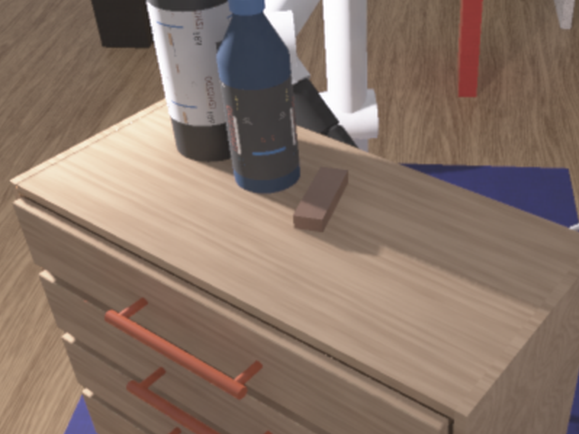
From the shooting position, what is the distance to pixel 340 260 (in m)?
0.676

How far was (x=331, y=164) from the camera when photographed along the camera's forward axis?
0.794m

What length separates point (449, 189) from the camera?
0.746 meters

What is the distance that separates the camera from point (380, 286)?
645 mm

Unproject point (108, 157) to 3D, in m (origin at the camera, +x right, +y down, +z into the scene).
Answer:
(-0.173, -0.057, 0.833)

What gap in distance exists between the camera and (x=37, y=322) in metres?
2.259

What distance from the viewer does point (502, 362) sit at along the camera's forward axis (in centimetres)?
56.7

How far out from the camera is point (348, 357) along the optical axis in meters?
0.589

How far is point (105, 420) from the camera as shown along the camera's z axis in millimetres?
954

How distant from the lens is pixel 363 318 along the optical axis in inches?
24.31
